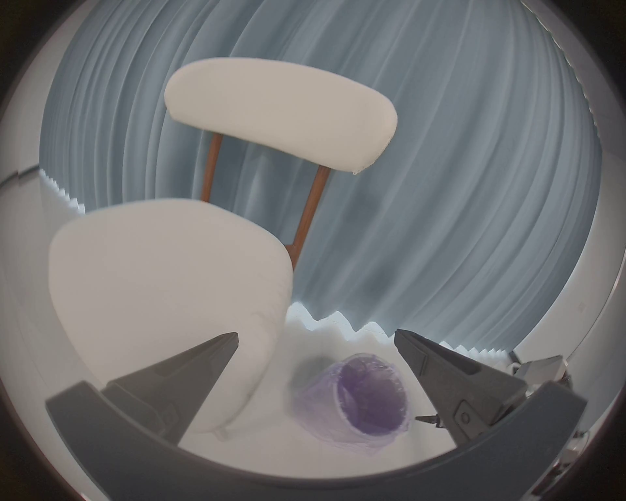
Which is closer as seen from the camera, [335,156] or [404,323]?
[335,156]

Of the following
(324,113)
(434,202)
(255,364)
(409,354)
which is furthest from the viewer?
(434,202)

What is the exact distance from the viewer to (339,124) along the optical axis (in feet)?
0.738

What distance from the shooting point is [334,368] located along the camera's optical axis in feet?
1.181

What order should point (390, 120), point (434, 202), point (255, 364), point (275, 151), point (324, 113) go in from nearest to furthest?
point (255, 364) → point (390, 120) → point (324, 113) → point (275, 151) → point (434, 202)

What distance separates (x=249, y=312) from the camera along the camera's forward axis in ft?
0.591

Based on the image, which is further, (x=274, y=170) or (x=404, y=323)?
(x=404, y=323)

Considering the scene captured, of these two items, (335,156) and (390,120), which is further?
(335,156)

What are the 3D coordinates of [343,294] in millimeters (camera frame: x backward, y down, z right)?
(-662, 175, 120)

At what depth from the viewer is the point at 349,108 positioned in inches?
8.07

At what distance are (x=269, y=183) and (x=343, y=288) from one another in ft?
1.438

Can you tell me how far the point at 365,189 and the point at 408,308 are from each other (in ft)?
1.864

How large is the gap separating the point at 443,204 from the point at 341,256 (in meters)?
0.387

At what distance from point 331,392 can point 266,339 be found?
266 mm

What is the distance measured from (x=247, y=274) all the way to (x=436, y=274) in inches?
28.22

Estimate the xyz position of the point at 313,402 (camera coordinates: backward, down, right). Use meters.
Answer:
(-0.326, 0.373, 0.000)

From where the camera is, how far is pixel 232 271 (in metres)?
0.221

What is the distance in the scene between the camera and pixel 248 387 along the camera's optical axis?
4.69 inches

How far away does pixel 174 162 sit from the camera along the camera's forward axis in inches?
16.03

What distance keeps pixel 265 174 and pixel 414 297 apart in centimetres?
76.0

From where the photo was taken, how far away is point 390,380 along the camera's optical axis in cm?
36.8

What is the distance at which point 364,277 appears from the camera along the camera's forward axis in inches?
26.22

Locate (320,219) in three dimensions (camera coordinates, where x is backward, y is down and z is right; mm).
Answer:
(-492, -93, 23)
